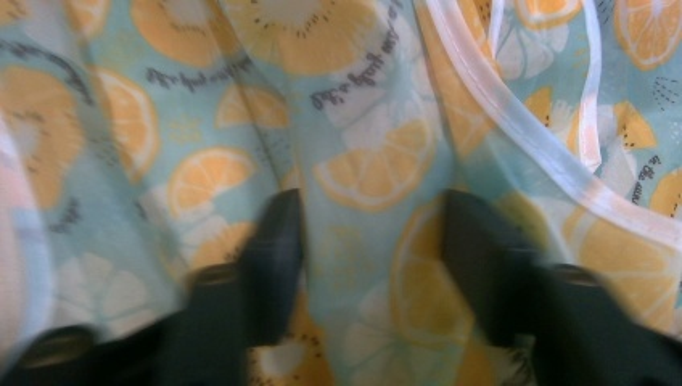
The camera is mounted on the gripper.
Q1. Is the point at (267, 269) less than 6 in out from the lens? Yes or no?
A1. Yes.

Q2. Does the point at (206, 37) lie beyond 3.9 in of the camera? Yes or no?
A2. Yes.

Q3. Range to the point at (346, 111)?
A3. Roughly 4.5 in.

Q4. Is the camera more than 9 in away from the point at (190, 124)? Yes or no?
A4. No.

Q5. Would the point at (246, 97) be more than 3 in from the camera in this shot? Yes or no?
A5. Yes.

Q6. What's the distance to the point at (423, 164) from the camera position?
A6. Roughly 4.6 in.

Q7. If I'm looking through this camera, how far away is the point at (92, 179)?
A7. Roughly 4.6 in.

